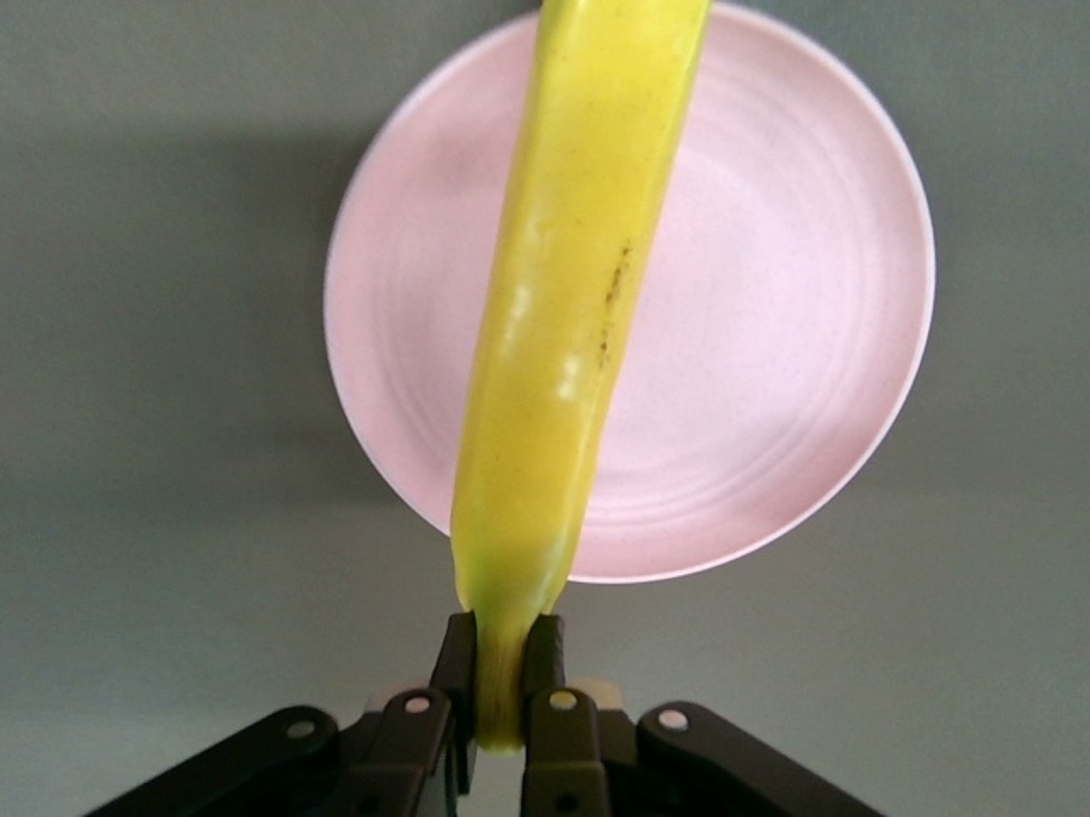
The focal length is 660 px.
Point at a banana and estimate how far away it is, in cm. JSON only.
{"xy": [615, 60], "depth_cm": 12.8}
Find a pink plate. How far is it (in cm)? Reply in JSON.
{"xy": [785, 314], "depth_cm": 22.9}
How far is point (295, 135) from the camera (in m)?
0.210
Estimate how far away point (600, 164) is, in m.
0.131
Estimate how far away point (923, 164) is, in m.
0.217
